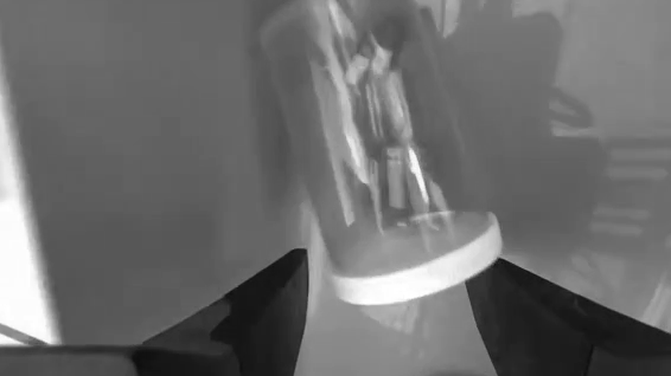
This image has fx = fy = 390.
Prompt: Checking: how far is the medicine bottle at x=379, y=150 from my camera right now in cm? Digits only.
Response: 9

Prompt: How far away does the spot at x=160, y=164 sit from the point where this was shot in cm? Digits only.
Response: 8

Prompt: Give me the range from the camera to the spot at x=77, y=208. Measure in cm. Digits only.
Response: 6

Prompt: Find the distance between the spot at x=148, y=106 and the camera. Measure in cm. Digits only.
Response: 7

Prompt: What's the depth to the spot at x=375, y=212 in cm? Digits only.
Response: 9

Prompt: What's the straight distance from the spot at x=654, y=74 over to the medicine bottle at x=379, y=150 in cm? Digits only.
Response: 7

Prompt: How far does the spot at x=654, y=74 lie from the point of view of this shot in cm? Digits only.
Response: 9

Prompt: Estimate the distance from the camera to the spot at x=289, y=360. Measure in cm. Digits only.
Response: 9

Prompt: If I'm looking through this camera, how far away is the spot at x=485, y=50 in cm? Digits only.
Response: 10

